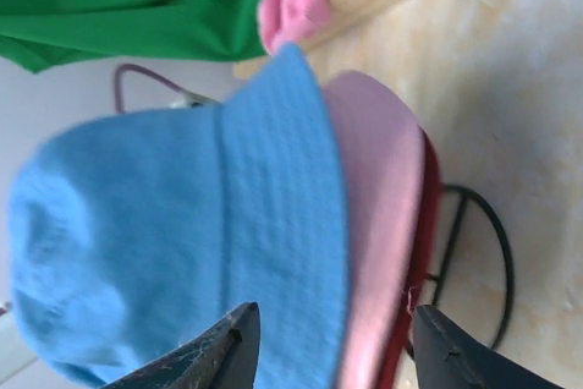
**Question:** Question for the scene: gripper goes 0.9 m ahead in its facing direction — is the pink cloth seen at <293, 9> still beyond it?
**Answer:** nope

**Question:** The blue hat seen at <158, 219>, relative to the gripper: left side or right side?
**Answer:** It's left for the blue hat seen at <158, 219>.

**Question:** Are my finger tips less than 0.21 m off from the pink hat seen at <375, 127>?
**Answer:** yep

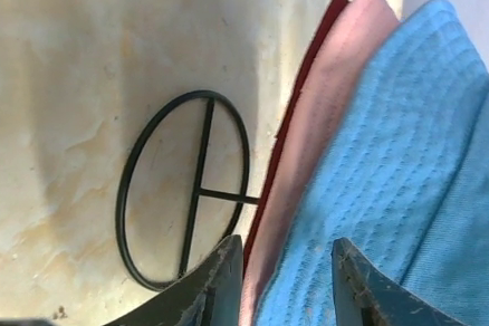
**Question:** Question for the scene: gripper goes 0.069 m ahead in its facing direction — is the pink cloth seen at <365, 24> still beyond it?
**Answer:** yep

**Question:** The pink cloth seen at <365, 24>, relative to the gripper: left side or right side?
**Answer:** It's right for the pink cloth seen at <365, 24>.

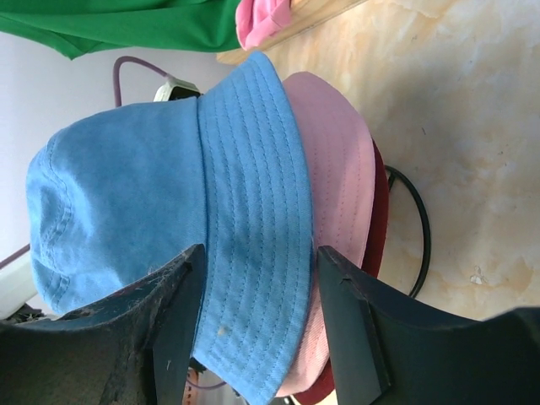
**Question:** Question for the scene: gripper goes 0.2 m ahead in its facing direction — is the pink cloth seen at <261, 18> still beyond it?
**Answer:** yep

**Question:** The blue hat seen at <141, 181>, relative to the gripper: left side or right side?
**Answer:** It's left for the blue hat.

